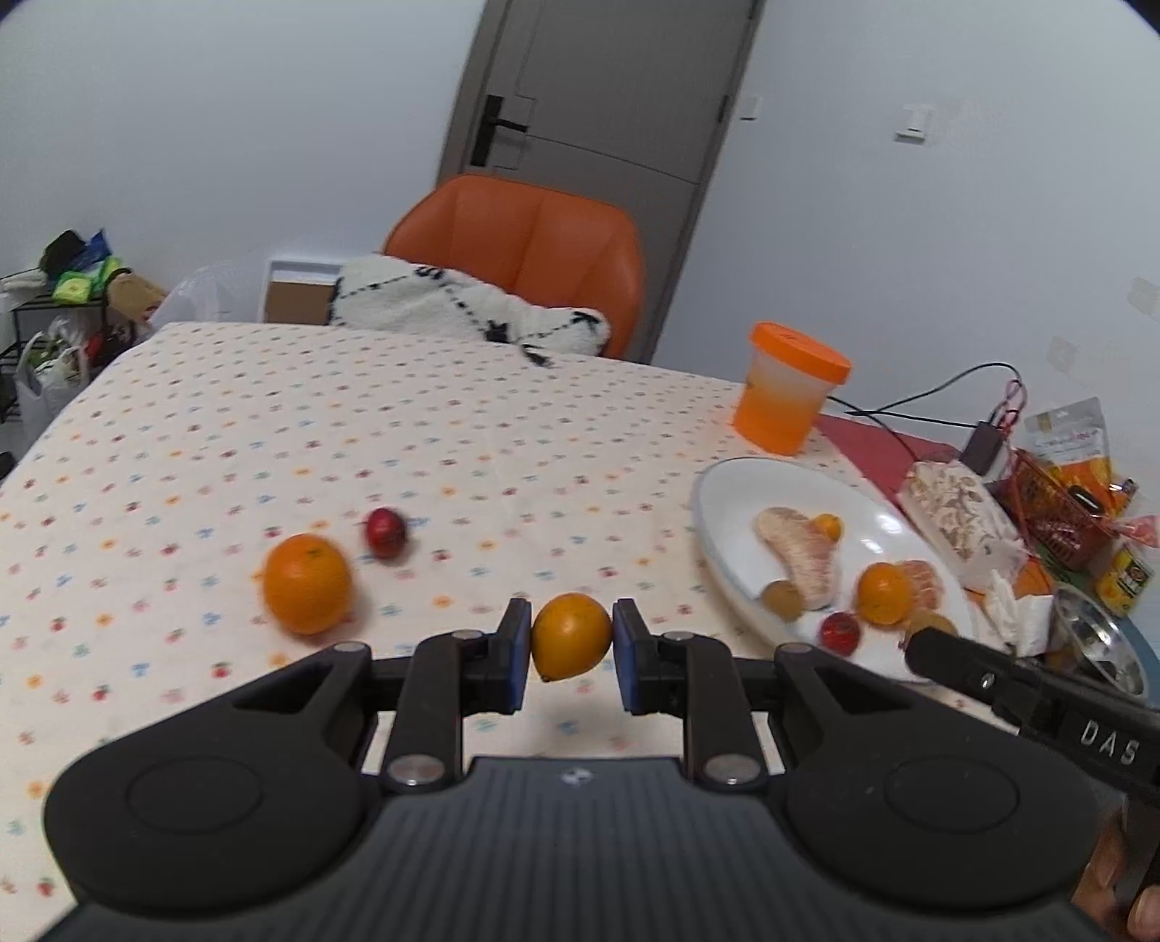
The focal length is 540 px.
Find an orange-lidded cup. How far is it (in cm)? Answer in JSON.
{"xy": [789, 388], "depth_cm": 45.9}
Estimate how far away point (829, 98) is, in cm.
105.1
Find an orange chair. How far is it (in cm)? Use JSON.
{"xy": [523, 247], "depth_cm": 92.2}
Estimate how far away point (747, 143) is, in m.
1.406
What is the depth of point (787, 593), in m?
0.260
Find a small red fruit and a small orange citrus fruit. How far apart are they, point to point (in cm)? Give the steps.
Small red fruit: pixel (385, 532), depth ~ 24.0 cm
Small orange citrus fruit: pixel (571, 636), depth ~ 13.4 cm
Gap in the image plane ~ 8.9 cm
Depth gap = 24.0 - 13.4 = 10.6 cm
Straight-line distance = sqrt(gap in the image plane**2 + depth gap**2) = sqrt(8.9**2 + 10.6**2) = 13.8 cm
